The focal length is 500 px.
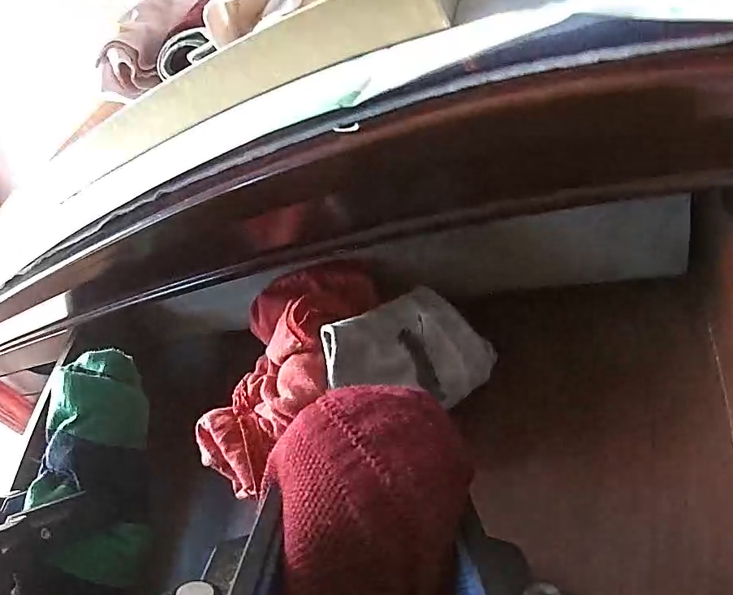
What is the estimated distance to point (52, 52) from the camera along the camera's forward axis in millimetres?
716

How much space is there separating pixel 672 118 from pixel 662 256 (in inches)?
4.87

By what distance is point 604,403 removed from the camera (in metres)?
0.213

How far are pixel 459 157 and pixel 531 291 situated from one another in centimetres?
13.7

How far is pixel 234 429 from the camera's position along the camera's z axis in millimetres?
244

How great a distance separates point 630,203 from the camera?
20.9cm

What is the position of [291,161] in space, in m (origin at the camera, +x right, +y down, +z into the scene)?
(-0.026, -0.048, 0.168)

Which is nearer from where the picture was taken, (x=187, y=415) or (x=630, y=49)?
(x=630, y=49)

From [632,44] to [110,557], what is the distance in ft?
0.895

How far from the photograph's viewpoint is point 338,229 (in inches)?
7.49

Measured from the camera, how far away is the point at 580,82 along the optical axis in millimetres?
128

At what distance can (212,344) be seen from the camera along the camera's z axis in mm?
359

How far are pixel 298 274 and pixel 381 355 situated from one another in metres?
0.080

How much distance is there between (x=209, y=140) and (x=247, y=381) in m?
0.133

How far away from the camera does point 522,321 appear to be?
0.261 metres

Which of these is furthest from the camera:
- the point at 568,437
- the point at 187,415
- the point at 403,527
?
the point at 187,415

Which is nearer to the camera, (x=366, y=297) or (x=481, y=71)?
(x=481, y=71)

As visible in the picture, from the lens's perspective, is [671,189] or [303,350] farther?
[303,350]

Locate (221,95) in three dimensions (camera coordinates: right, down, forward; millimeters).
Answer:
(-73, -106, 235)

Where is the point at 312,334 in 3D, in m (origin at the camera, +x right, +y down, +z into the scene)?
(-0.026, 0.018, 0.240)

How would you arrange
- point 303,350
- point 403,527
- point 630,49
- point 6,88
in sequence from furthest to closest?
point 6,88, point 303,350, point 630,49, point 403,527

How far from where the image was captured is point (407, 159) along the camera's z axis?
0.159 metres

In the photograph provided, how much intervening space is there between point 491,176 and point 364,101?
4.9 cm
